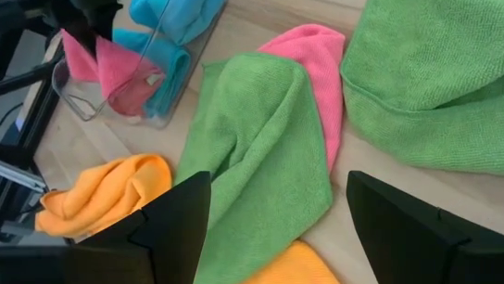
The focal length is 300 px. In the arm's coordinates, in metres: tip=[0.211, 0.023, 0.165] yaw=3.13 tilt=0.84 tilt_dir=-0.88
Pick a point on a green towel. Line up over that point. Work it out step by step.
Green towel: pixel (254, 142)
Going straight down, the gripper lands at: (390, 196)
Gap right in the picture ≈ -0.121 m
Gap up in the picture ≈ 0.056 m
Picture right, in the arm's axes = (cos(yaw), sin(yaw)) = (cos(3.13), sin(3.13)) = (-1.000, 0.012)
Picture up, in the arm's axes = (-sin(yaw), cos(yaw)) = (-0.012, -1.000)
Move = gap right × picture right + gap up × picture up = -0.121 × (-1.000, 0.012) + 0.056 × (-0.012, -1.000) = (0.120, -0.057) m
Goal = tip + move = (0.211, 0.023) + (0.120, -0.057) = (0.331, -0.034) m
Length of the move = √(0.120² + (-0.057)²) = 0.133 m
Lined up before the move (within 0.02 m)? 0.133 ≥ 0.02, so no
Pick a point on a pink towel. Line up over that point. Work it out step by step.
Pink towel: pixel (126, 74)
Going straight down, the gripper lands at: (390, 196)
Gap right in the picture ≈ -0.265 m
Gap up in the picture ≈ 0.145 m
Picture right, in the arm's axes = (cos(yaw), sin(yaw)) = (cos(3.13), sin(3.13)) = (-1.000, 0.012)
Picture up, in the arm's axes = (-sin(yaw), cos(yaw)) = (-0.012, -1.000)
Move = gap right × picture right + gap up × picture up = -0.265 × (-1.000, 0.012) + 0.145 × (-0.012, -1.000) = (0.263, -0.148) m
Goal = tip + move = (0.211, 0.023) + (0.263, -0.148) = (0.474, -0.125) m
Length of the move = √(0.263² + (-0.148)²) = 0.302 m
Lined up before the move (within 0.02 m)? 0.302 ≥ 0.02, so no
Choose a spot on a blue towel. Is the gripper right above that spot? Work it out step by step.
Blue towel: pixel (188, 9)
Going straight down, the gripper lands at: (390, 196)
Gap right in the picture ≈ -0.201 m
Gap up in the picture ≈ 0.229 m
Picture right, in the arm's axes = (cos(yaw), sin(yaw)) = (cos(3.13), sin(3.13)) = (-1.000, 0.012)
Picture up, in the arm's axes = (-sin(yaw), cos(yaw)) = (-0.012, -1.000)
Move = gap right × picture right + gap up × picture up = -0.201 × (-1.000, 0.012) + 0.229 × (-0.012, -1.000) = (0.198, -0.231) m
Goal = tip + move = (0.211, 0.023) + (0.198, -0.231) = (0.409, -0.208) m
Length of the move = √(0.198² + (-0.231)²) = 0.304 m
Lined up (within 0.02 m)? 0.304 ≥ 0.02, so no
